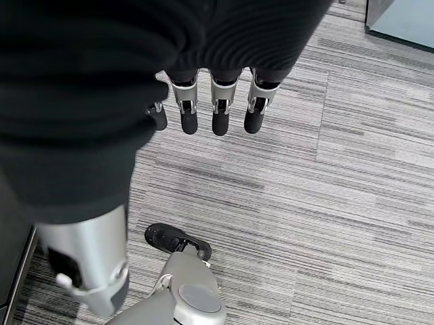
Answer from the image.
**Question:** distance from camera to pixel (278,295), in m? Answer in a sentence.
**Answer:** The distance from the camera to pixel (278,295) is 0.563 m.

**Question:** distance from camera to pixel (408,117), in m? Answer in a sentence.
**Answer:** The distance from the camera to pixel (408,117) is 0.659 m.

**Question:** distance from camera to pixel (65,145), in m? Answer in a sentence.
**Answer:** The distance from the camera to pixel (65,145) is 0.048 m.

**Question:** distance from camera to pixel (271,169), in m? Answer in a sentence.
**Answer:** The distance from the camera to pixel (271,169) is 0.621 m.

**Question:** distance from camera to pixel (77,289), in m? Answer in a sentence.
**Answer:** The distance from the camera to pixel (77,289) is 0.077 m.

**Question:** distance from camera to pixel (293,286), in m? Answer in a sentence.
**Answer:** The distance from the camera to pixel (293,286) is 0.566 m.

